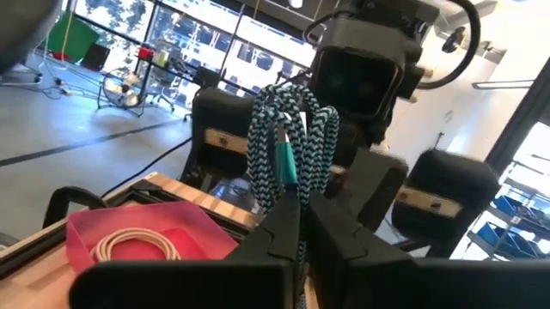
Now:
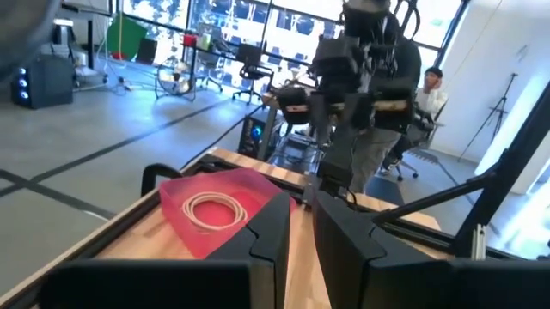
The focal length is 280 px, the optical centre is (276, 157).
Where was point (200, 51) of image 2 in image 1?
[156, 66]
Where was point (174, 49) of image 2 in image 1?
[127, 60]
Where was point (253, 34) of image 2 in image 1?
[214, 60]
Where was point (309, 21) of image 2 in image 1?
[269, 57]
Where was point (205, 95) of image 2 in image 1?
[155, 113]
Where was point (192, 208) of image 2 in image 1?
[109, 248]
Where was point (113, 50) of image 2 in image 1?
[55, 49]
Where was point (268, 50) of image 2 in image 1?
[226, 77]
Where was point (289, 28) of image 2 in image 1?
[249, 61]
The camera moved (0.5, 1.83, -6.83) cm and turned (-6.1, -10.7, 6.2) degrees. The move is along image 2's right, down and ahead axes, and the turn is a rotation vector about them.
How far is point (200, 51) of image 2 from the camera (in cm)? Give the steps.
Match in image 1: (156, 66)
Lens distortion: small
Without the rotation = (156, 66) rotated by (6.1, 10.7, -6.2) degrees = (200, 49)
Parallax in y = 49 - 51 = -2 px, too small to triangulate
Depth by eye: about 441.5 cm
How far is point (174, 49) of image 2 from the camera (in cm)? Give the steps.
Match in image 1: (127, 60)
Lens distortion: small
Without the rotation = (127, 60) rotated by (6.1, 10.7, -6.2) degrees = (174, 48)
Parallax in y = 48 - 49 = -1 px, too small to triangulate
Depth by eye: about 465.7 cm
